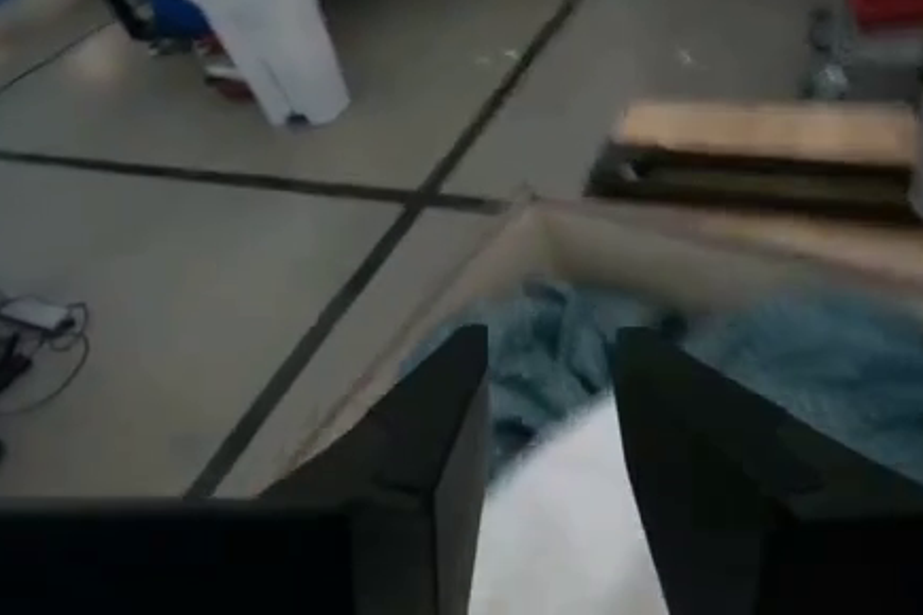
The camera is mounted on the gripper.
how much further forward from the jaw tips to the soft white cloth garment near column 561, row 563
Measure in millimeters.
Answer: approx. 103 millimetres
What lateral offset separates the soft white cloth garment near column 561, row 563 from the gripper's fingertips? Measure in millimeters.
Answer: 15 millimetres to the right
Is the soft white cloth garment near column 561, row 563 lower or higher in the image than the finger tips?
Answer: lower
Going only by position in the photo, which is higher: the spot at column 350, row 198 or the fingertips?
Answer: the spot at column 350, row 198
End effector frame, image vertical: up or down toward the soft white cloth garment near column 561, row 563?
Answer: down
